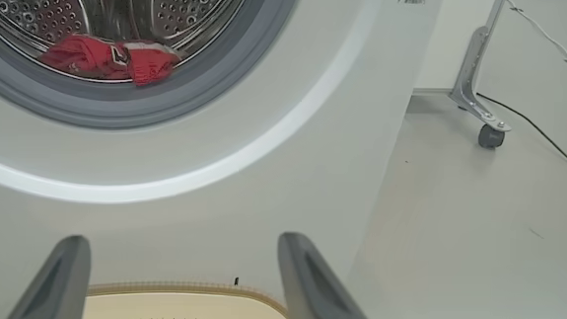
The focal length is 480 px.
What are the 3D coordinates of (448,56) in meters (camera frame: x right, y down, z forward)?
(0.374, -0.234, 1.242)

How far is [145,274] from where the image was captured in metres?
0.512

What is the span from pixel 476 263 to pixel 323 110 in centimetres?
50.8

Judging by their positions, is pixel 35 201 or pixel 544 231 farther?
pixel 544 231

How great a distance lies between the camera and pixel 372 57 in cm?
46.2

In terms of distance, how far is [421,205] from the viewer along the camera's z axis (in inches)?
37.77

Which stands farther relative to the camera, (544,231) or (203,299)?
(544,231)

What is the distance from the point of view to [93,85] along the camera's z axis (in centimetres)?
44.2

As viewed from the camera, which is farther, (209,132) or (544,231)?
(544,231)

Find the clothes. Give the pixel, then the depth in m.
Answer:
[106, 58], 0.460 m

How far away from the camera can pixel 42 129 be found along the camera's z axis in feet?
1.334

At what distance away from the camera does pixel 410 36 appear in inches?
18.28

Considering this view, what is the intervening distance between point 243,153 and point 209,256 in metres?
0.130

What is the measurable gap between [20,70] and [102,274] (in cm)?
23.3

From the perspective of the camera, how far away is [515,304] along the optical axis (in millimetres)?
774

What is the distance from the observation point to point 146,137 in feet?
1.463

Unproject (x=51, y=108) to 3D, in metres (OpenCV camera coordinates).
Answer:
(-0.203, -0.046, 0.398)

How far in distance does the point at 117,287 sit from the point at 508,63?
1641mm
